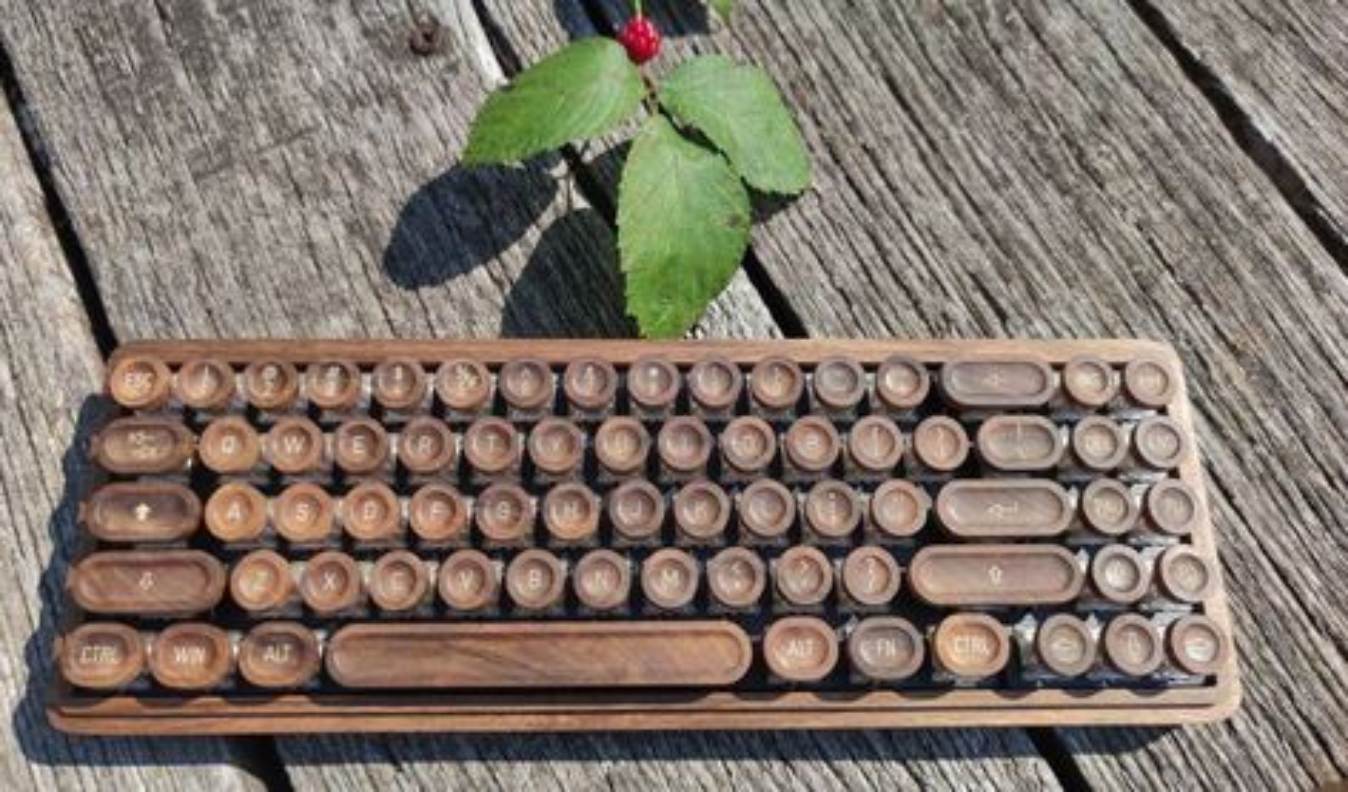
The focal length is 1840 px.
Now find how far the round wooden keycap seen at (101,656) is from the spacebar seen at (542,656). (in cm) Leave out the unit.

11.9

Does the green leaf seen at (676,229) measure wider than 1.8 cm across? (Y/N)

Y

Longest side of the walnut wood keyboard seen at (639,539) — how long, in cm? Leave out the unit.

31.5

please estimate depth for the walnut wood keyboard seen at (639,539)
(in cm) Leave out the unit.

51.1

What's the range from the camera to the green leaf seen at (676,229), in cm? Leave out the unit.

55.2

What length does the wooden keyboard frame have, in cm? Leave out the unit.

31.6

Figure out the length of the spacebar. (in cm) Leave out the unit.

11.5

